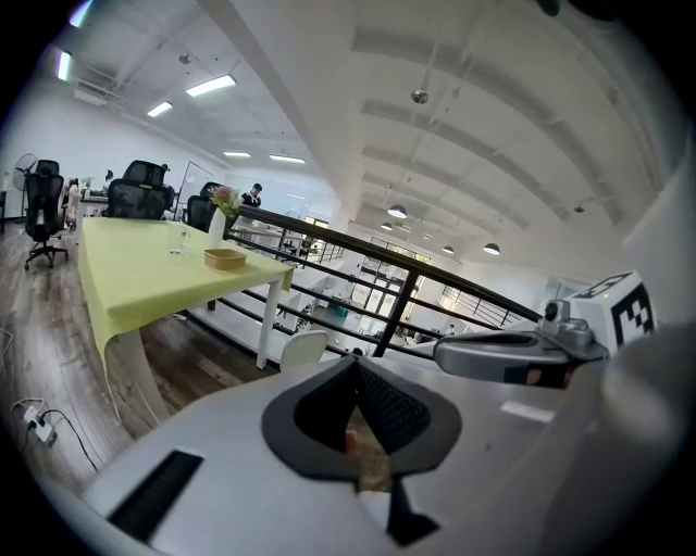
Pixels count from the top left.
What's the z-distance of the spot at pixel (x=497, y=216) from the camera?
3947 millimetres
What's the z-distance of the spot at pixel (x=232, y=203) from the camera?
626 millimetres
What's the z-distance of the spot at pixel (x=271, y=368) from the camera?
997 millimetres
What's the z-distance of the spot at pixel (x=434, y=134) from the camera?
2434 millimetres
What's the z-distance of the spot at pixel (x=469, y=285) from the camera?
894 millimetres
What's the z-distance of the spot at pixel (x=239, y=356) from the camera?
975 millimetres
